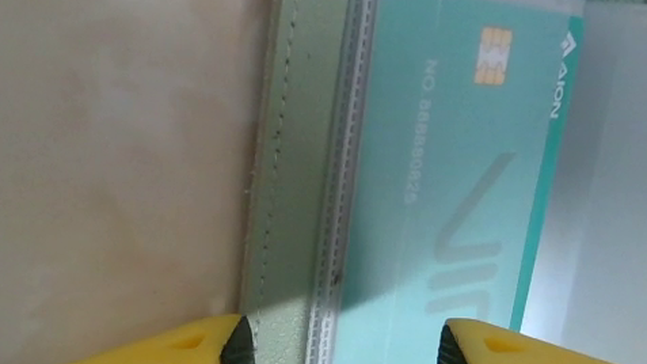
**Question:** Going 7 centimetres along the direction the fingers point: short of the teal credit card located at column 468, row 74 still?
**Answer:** No

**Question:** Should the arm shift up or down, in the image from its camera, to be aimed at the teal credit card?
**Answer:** Up

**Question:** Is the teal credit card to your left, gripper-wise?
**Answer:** No

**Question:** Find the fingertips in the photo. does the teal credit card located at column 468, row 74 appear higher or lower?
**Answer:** Higher

